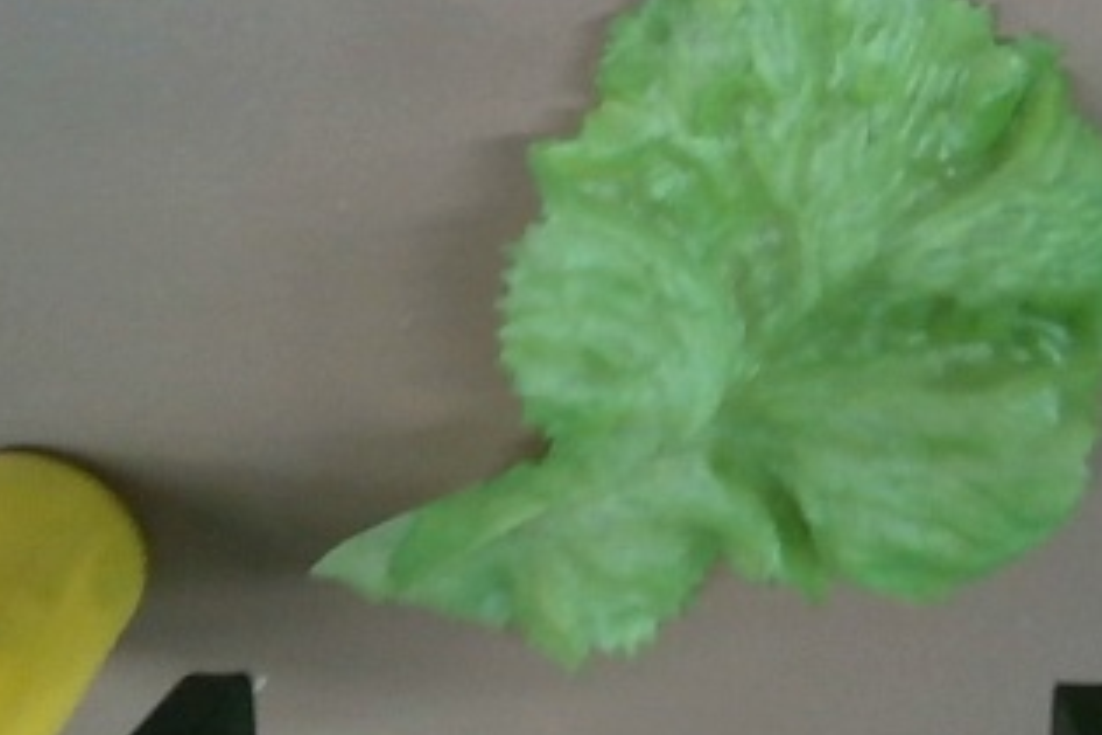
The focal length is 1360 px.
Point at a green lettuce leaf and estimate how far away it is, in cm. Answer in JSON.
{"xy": [834, 274], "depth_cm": 24.3}
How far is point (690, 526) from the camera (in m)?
0.258
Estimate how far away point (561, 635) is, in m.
0.266
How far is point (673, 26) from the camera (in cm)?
22.8
